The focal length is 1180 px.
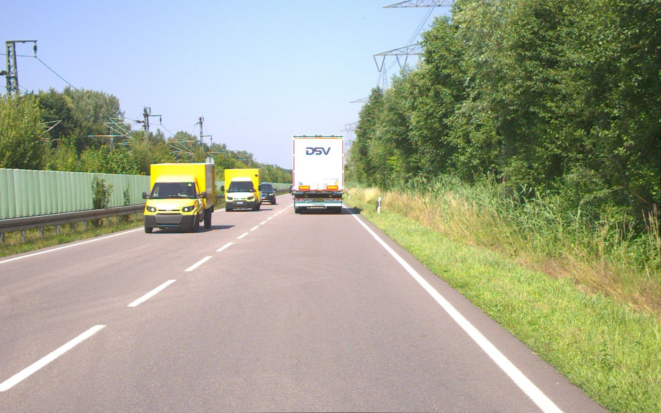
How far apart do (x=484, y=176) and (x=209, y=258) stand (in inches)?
965

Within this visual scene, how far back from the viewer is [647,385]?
27.2ft

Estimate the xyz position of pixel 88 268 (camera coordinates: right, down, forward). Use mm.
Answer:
(-4291, 1172, 21091)

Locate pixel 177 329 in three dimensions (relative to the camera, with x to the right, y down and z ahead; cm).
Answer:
(-159, 133, 1247)

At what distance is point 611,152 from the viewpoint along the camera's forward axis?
25166 millimetres

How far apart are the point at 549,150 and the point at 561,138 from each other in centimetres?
99

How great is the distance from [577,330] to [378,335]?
1.98 meters

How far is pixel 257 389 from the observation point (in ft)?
28.8

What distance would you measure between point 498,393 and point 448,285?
906 centimetres

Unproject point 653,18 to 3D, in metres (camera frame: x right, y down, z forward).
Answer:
(5.53, -3.11, 20.06)

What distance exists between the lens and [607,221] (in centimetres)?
2657

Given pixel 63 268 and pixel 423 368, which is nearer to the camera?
pixel 423 368

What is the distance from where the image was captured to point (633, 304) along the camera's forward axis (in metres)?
14.9

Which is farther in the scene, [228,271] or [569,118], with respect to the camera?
[569,118]

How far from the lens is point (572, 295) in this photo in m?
15.5

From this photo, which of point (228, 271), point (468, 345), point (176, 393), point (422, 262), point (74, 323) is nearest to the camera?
point (176, 393)

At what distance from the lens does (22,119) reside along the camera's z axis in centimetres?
3953

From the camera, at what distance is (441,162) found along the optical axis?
194ft

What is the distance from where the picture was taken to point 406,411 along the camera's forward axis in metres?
7.90

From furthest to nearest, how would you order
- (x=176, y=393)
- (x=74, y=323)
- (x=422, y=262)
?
1. (x=422, y=262)
2. (x=74, y=323)
3. (x=176, y=393)

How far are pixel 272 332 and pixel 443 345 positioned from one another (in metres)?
1.90

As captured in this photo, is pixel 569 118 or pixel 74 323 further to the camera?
pixel 569 118

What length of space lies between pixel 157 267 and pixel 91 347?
10420mm
